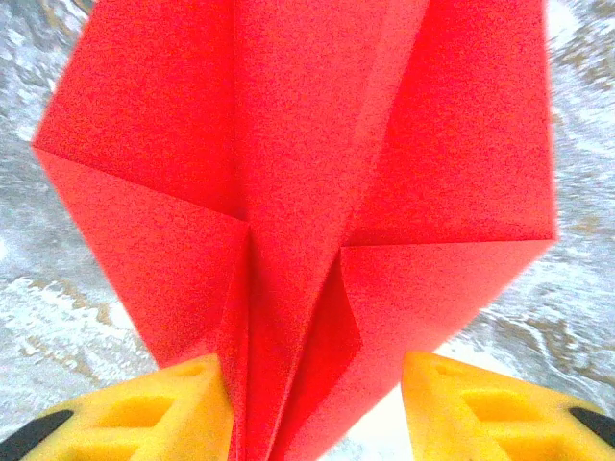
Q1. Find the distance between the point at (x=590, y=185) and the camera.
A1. 123 mm.

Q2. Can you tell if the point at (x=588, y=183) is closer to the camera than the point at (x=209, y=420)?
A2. No.

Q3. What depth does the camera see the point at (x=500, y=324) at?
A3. 128 mm.

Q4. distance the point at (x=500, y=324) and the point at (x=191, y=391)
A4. 105 mm.

